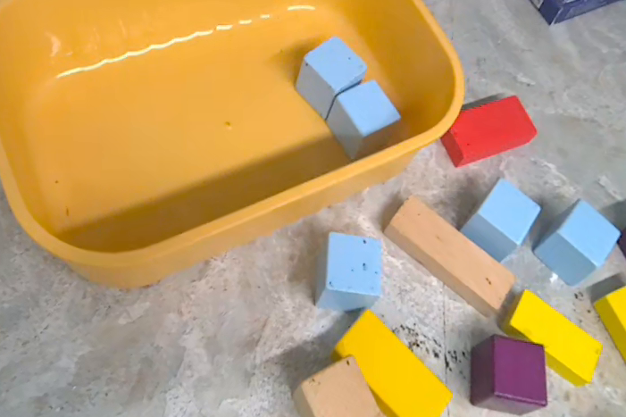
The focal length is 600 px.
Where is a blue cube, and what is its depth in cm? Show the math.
Pixel: (576, 245)
Endpoints: (553, 271), (602, 217)
Size in pixels = sqrt((602 - 553)^2 + (271 - 217)^2) = 73 px
Actual size: about 4.1 cm
Distance = focal length * actual size / size in pixels = 600 * 4.1 / 73 = 33.7 cm
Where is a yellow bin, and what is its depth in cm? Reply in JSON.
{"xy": [160, 145], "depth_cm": 35.6}
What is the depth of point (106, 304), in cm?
31.2
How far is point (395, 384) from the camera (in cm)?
30.4
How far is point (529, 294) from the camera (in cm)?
34.3
